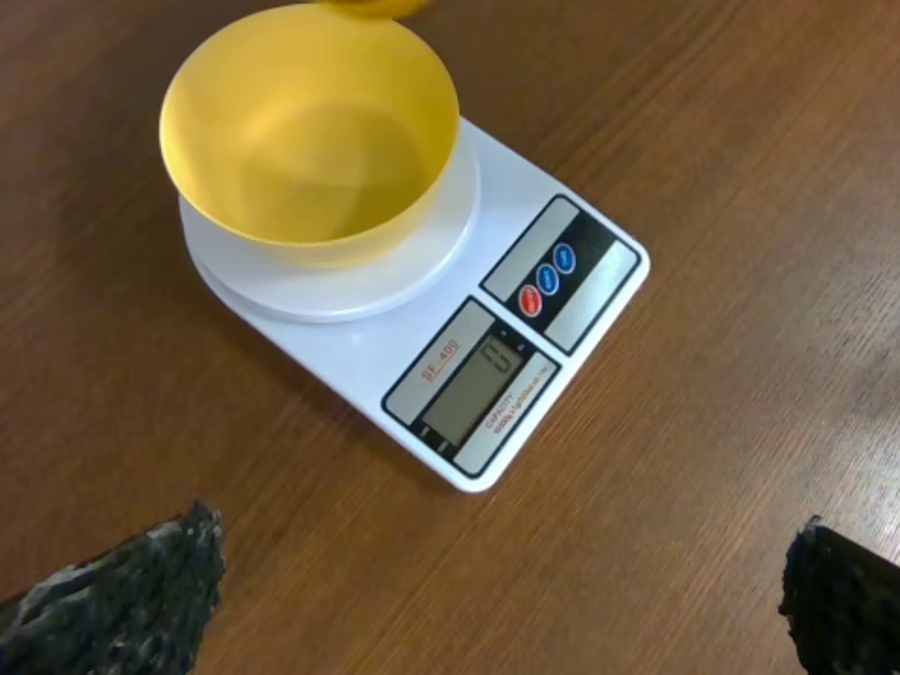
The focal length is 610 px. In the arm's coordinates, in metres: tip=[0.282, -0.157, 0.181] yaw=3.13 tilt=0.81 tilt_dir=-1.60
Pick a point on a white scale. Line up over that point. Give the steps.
White scale: pixel (450, 330)
Going straight down, the gripper lands at: (498, 561)
Error right in the image ~ -0.024 m
Error up in the image ~ 0.102 m
Image right, in the arm's axes = (cos(yaw), sin(yaw)) = (cos(3.13), sin(3.13)) = (-1.000, 0.012)
Image up, in the arm's axes = (-sin(yaw), cos(yaw)) = (-0.012, -1.000)
Move = error right * image right + error up * image up = -0.024 * (-1.000, 0.012) + 0.102 * (-0.012, -1.000) = (0.023, -0.102) m
Goal = tip + move = (0.282, -0.157) + (0.023, -0.102) = (0.305, -0.259) m
Length of the move = sqrt(0.023**2 + (-0.102)**2) = 0.105 m
Lined up already (within 0.02 m)? 0.105 >= 0.02, so no
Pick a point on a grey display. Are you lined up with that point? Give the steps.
Grey display: pixel (484, 375)
Going straight down, the gripper lands at: (498, 561)
Error right in the image ~ -0.008 m
Error up in the image ~ 0.082 m
Image right, in the arm's axes = (cos(yaw), sin(yaw)) = (cos(3.13), sin(3.13)) = (-1.000, 0.012)
Image up, in the arm's axes = (-sin(yaw), cos(yaw)) = (-0.012, -1.000)
Move = error right * image right + error up * image up = -0.008 * (-1.000, 0.012) + 0.082 * (-0.012, -1.000) = (0.007, -0.082) m
Goal = tip + move = (0.282, -0.157) + (0.007, -0.082) = (0.289, -0.239) m
Length of the move = sqrt(0.007**2 + (-0.082)**2) = 0.082 m
Lined up (within 0.02 m)? 0.082 >= 0.02, so no
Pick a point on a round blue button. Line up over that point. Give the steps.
Round blue button: pixel (563, 254)
Going straight down, the gripper lands at: (498, 561)
Error right in the image ~ 0.030 m
Error up in the image ~ 0.145 m
Image right, in the arm's axes = (cos(yaw), sin(yaw)) = (cos(3.13), sin(3.13)) = (-1.000, 0.012)
Image up, in the arm's axes = (-sin(yaw), cos(yaw)) = (-0.012, -1.000)
Move = error right * image right + error up * image up = 0.030 * (-1.000, 0.012) + 0.145 * (-0.012, -1.000) = (-0.032, -0.145) m
Goal = tip + move = (0.282, -0.157) + (-0.032, -0.145) = (0.250, -0.302) m
Length of the move = sqrt((-0.032)**2 + (-0.145)**2) = 0.148 m
Lined up already (within 0.02 m)? 0.148 >= 0.02, so no
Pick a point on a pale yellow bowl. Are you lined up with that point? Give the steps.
Pale yellow bowl: pixel (310, 105)
Going straight down, the gripper lands at: (498, 561)
Error right in the image ~ -0.096 m
Error up in the image ~ 0.209 m
Image right, in the arm's axes = (cos(yaw), sin(yaw)) = (cos(3.13), sin(3.13)) = (-1.000, 0.012)
Image up, in the arm's axes = (-sin(yaw), cos(yaw)) = (-0.012, -1.000)
Move = error right * image right + error up * image up = -0.096 * (-1.000, 0.012) + 0.209 * (-0.012, -1.000) = (0.093, -0.210) m
Goal = tip + move = (0.282, -0.157) + (0.093, -0.210) = (0.375, -0.367) m
Length of the move = sqrt(0.093**2 + (-0.210)**2) = 0.230 m
Lined up (within 0.02 m)? 0.230 >= 0.02, so no
